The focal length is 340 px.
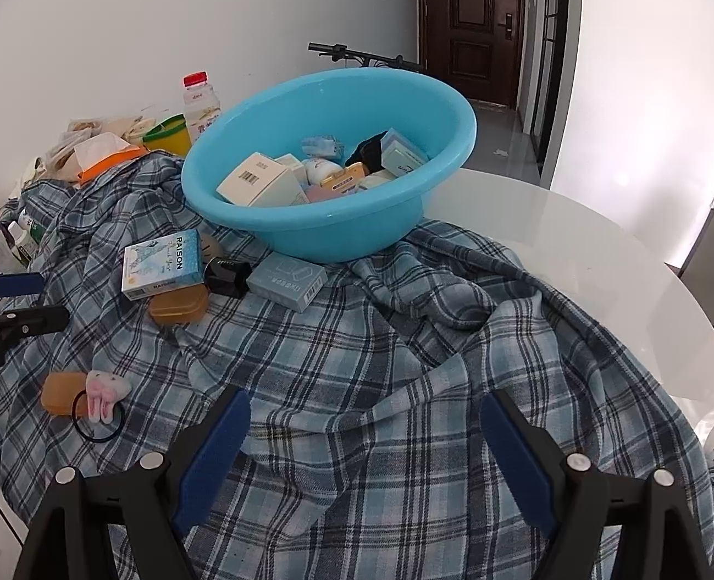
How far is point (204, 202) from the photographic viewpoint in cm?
25.8

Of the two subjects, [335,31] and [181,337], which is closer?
[181,337]

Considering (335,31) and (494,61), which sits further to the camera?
(494,61)

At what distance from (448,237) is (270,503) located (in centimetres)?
29.4

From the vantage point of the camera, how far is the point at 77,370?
0.830 feet

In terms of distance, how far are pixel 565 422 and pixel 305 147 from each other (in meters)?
0.393

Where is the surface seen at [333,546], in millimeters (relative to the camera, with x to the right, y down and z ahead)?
(-15, 156, 162)

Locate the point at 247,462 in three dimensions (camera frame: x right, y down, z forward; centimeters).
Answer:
(-7.8, 12.1, 20.7)

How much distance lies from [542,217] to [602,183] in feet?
4.259

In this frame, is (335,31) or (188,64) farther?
(335,31)

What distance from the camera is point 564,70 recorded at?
1108 mm

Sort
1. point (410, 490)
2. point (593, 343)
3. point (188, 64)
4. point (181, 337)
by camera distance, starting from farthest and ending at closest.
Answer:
point (188, 64), point (181, 337), point (593, 343), point (410, 490)

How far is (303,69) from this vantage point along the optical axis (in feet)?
4.669

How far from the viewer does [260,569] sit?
0.496 feet

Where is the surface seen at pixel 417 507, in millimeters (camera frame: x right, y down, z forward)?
(38, 138, 181)

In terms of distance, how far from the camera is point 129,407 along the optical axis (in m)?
0.234

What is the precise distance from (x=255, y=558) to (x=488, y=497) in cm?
15.4

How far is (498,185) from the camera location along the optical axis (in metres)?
0.469

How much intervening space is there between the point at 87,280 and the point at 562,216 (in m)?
0.625

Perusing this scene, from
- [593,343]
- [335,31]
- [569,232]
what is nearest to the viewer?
[593,343]

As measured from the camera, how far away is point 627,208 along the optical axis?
1243mm

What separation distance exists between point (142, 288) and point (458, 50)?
165.69 inches

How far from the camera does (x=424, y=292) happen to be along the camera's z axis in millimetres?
263
